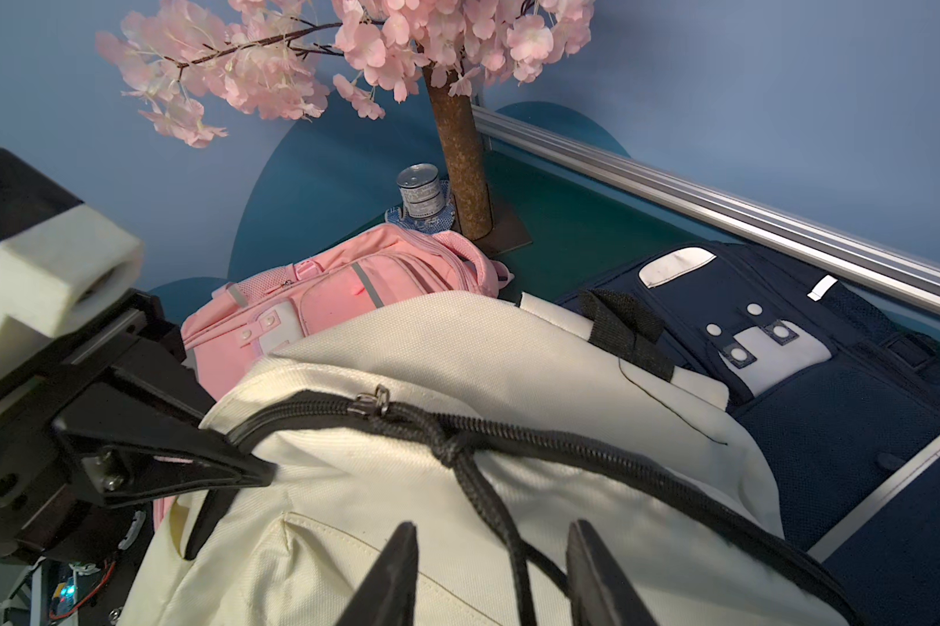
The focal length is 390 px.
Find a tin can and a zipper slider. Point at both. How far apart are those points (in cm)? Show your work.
Tin can: at (421, 192), depth: about 71.9 cm
Zipper slider: at (370, 404), depth: about 16.6 cm
Offset across the image: about 28.2 cm
Depth offset = 71.9 - 16.6 = 55.3 cm
Total distance = sqrt(offset across the image^2 + depth offset^2) = sqrt(28.2^2 + 55.3^2) = 62.1 cm
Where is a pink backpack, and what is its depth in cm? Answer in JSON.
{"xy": [394, 264], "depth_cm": 59.7}
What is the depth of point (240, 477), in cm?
17.8
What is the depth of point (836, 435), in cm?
34.2
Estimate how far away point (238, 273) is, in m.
0.722
